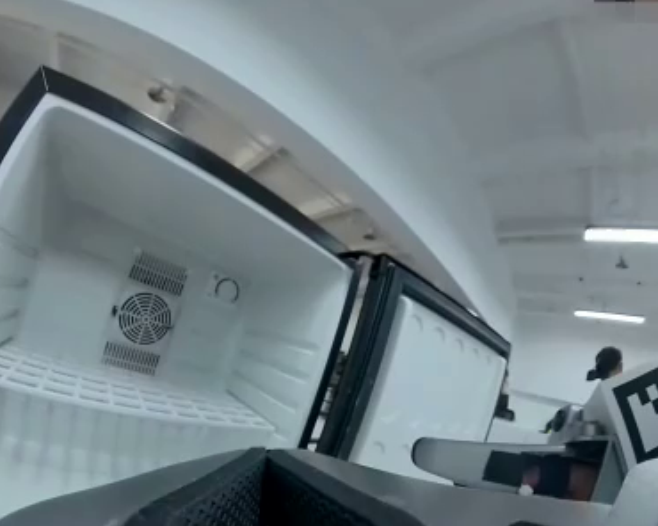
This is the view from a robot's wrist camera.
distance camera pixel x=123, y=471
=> About 246 mm.
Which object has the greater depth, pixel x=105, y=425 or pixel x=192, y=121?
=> Pixel x=192, y=121.
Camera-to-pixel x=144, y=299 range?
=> About 335 mm.
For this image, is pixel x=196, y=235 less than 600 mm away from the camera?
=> Yes.
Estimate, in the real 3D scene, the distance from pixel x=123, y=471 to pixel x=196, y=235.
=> About 382 mm.
